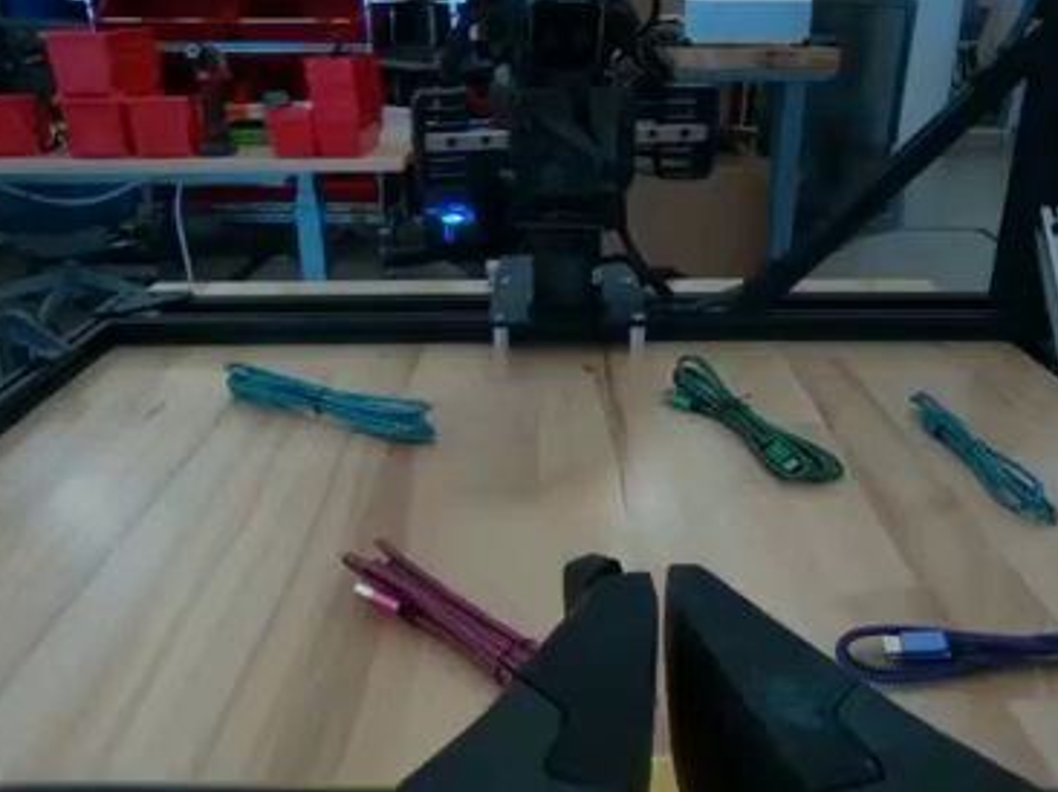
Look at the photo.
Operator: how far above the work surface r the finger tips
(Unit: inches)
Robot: I'd estimate 7.3 inches.
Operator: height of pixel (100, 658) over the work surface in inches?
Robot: Its height is 0.0 inches.
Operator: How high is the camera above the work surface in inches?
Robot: The camera is at 9.9 inches.
